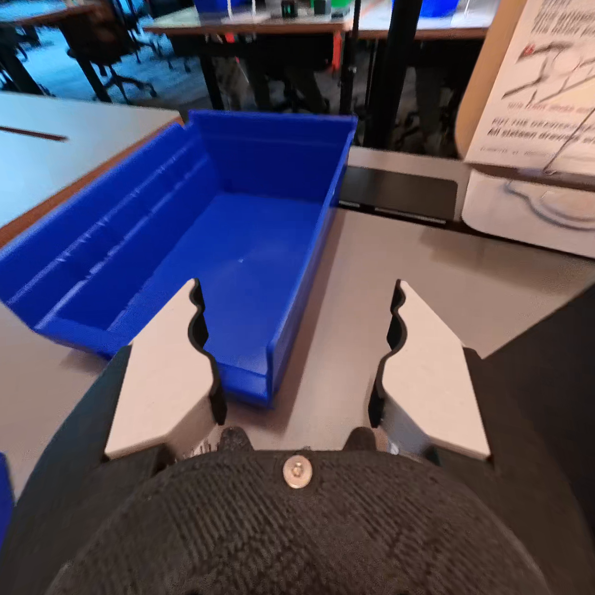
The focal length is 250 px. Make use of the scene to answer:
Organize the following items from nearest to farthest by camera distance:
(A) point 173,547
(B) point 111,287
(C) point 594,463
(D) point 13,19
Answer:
(A) point 173,547 < (C) point 594,463 < (B) point 111,287 < (D) point 13,19

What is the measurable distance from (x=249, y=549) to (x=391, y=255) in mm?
291

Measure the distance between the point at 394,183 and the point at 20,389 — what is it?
492mm

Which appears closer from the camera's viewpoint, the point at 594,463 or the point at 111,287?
the point at 594,463

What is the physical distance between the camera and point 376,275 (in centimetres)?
27.6

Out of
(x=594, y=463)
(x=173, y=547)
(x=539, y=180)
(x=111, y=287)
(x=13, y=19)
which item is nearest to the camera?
(x=173, y=547)

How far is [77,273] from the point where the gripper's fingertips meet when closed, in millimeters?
204

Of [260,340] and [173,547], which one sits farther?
[260,340]

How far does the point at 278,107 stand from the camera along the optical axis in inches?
81.99

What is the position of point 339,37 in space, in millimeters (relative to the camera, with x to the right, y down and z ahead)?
(197, -1223, 1174)

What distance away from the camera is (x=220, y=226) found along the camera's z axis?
1.101ft

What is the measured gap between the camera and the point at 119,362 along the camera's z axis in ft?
0.254

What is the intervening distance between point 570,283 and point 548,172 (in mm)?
131

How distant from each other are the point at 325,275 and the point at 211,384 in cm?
22.1

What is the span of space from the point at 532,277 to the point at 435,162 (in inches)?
9.50

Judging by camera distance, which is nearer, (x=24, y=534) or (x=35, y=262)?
(x=24, y=534)

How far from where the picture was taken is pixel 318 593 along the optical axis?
37mm

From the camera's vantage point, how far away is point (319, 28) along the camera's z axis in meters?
1.107

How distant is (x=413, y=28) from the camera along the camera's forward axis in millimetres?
464

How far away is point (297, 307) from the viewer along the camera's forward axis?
164 mm

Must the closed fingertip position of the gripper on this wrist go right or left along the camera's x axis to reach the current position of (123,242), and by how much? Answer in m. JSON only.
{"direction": "left", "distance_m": 0.176}

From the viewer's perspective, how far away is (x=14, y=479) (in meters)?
0.184

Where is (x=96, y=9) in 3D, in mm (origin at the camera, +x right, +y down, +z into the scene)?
(-1702, -2443, 2115)

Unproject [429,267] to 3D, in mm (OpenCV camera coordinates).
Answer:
(146, -34, 277)

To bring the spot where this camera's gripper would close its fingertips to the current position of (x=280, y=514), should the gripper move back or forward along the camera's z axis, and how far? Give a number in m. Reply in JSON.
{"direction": "back", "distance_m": 0.109}

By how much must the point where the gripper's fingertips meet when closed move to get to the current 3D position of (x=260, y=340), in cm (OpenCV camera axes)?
(-3.5, 5.5, 8.3)

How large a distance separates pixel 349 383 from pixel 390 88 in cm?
63.2
